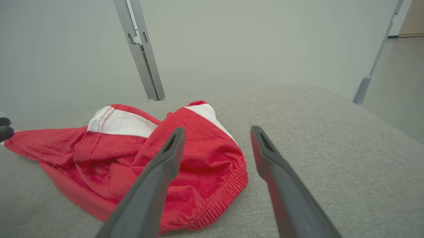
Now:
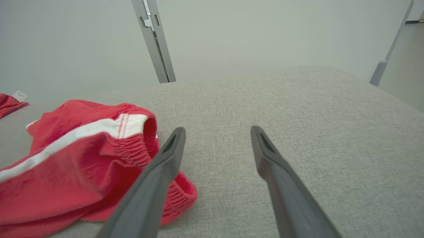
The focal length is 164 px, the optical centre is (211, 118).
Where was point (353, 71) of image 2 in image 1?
[339, 87]
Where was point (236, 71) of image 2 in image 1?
[225, 87]
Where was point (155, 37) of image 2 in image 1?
[143, 52]
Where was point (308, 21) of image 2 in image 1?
[294, 40]
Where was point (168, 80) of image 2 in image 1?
[157, 96]
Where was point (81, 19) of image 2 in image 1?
[67, 35]
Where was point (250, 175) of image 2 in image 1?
[233, 213]
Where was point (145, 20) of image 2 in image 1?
[134, 37]
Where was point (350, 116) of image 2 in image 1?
[335, 142]
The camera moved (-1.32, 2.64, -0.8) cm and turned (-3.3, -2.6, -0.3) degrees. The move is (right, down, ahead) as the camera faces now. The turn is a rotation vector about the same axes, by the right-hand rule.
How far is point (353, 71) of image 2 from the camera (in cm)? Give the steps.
Match in image 1: (339, 87)
Lens distortion: too large to triangulate
Depth by eye ~ 73.8 cm
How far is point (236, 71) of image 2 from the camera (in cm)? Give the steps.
Match in image 1: (225, 87)
Lens distortion: small
Without the rotation = (225, 87) rotated by (3.3, 2.6, 0.3) degrees = (233, 77)
Disparity in y = 77 - 71 = 6 px, too small to triangulate
Depth by eye ~ 71.6 cm
